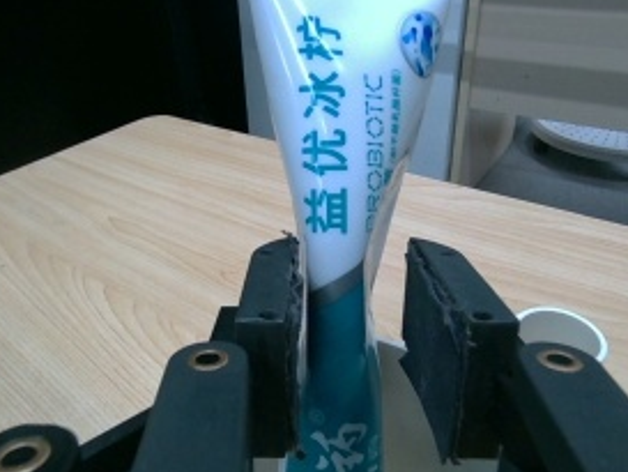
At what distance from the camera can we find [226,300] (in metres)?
0.296

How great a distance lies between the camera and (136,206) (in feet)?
1.317

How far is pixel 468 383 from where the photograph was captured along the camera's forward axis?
7.4cm

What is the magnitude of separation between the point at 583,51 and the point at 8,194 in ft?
3.858

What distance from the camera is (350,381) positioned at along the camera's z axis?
92mm

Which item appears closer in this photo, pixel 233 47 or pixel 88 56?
pixel 88 56

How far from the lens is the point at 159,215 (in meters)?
0.385

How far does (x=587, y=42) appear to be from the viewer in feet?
3.653

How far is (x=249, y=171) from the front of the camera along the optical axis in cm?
44.4

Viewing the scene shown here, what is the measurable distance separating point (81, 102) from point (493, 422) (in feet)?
4.715

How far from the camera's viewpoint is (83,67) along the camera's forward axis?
4.219 feet

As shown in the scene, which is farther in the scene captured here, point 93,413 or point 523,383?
point 93,413

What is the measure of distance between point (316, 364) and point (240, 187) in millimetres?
339

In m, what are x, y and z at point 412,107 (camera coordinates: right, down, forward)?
(0.019, -0.024, 0.095)

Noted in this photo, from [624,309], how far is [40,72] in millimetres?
1324

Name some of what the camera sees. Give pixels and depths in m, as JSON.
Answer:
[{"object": "tube", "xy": [353, 123], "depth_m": 0.092}]

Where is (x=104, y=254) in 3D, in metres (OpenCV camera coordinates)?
(-0.144, 0.013, 0.343)

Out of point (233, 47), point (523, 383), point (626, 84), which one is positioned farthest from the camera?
point (233, 47)
